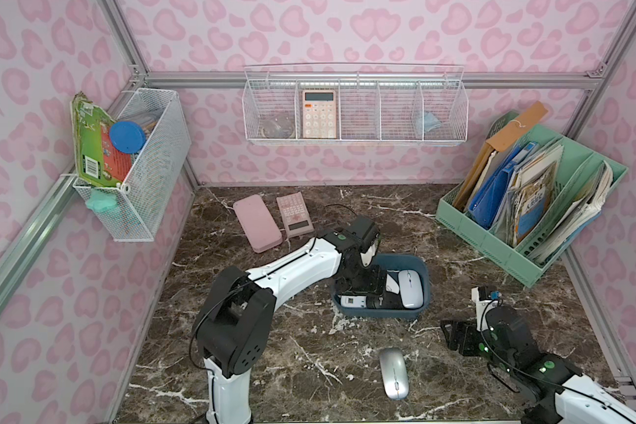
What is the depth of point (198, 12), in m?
0.862
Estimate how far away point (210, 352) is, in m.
0.515
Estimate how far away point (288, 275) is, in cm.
55.6
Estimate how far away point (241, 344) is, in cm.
48.9
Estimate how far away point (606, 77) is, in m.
0.947
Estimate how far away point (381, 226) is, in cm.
111.8
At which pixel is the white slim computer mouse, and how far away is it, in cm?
(411, 293), 95.2 cm
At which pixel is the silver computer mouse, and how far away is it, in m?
(393, 366), 0.866 m
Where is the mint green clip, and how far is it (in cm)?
(104, 201), 64.4 cm
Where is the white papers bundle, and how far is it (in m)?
(587, 212), 0.823 m
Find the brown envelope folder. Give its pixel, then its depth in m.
(502, 139), 0.857 m
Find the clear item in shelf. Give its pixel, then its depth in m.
(276, 128), 0.949 m
